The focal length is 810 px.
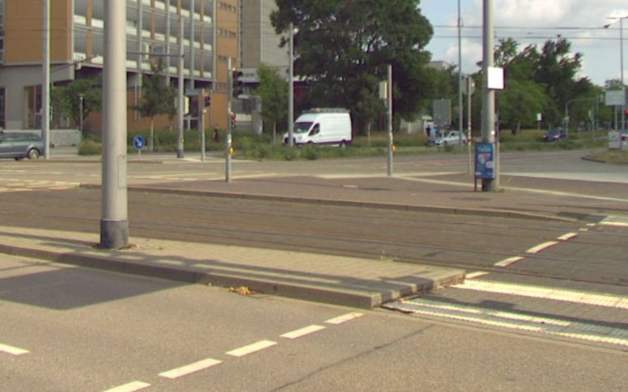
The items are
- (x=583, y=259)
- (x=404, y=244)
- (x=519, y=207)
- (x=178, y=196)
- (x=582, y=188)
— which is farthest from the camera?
(x=582, y=188)

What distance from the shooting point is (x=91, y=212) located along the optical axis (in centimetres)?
1528

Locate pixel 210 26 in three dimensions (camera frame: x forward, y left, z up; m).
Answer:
(9.07, 1.17, 1.88)

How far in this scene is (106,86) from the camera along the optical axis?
71950 mm

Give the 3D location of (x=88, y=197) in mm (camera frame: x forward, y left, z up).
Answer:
(18422, 5245, -79)

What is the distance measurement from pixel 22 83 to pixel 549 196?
65.4 metres

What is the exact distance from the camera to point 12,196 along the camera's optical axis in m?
18.2

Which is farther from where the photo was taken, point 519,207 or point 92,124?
point 92,124

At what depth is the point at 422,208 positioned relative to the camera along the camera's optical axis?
662 inches

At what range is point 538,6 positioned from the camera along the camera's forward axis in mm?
20639

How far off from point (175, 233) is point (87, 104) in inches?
2469

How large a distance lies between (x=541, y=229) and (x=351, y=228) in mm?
3281

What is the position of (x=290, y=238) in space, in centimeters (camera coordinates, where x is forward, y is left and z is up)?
(1253, 40, -61)

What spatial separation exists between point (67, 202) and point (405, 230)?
7.64 meters

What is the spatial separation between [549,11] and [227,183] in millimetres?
9249

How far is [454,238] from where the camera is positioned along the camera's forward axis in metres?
12.9

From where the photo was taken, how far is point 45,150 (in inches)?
1536

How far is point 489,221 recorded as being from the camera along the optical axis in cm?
1550

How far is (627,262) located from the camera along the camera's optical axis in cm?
1119

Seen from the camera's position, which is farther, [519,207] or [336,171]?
[336,171]

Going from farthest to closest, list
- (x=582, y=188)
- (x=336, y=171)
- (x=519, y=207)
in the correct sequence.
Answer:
1. (x=336, y=171)
2. (x=582, y=188)
3. (x=519, y=207)

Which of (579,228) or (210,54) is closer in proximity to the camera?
(210,54)

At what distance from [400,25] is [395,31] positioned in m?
1.39
